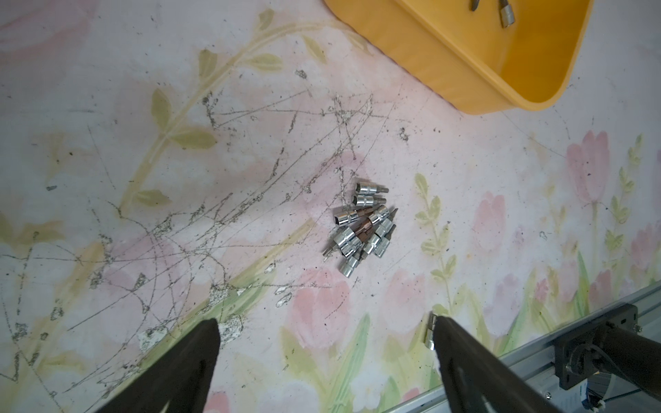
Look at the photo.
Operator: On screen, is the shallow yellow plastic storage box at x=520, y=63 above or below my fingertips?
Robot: Above
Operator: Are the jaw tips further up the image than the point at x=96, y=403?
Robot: Yes
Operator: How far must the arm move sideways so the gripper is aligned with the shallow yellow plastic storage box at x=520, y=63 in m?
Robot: Right 0.204 meters
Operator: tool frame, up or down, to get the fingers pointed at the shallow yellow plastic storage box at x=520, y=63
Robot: Up
